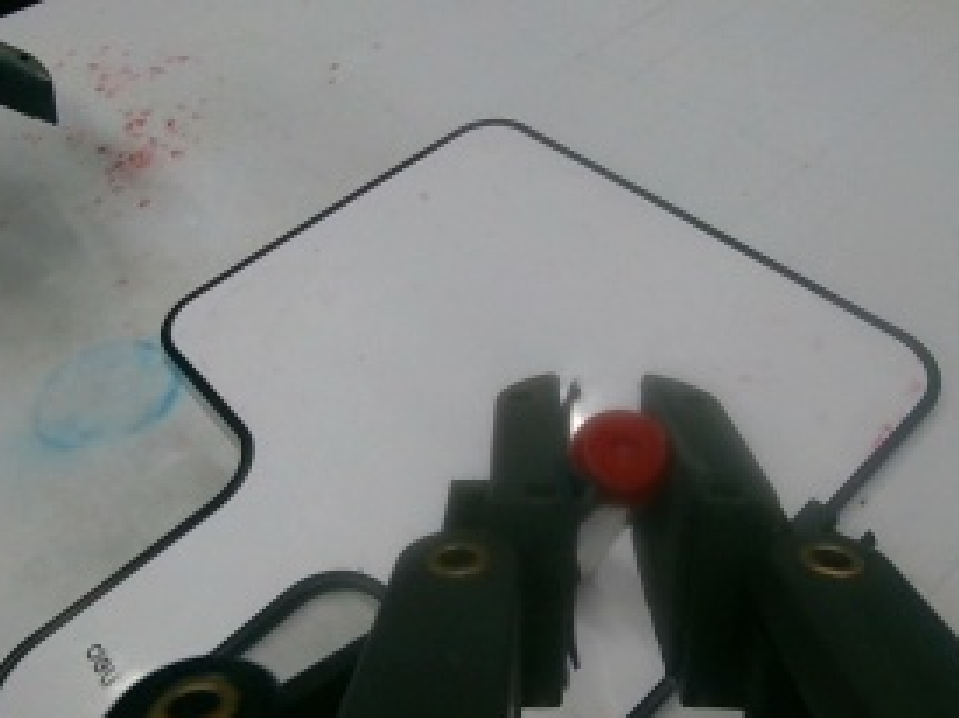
the red cap near 617,446 width (centimeters):
1.1
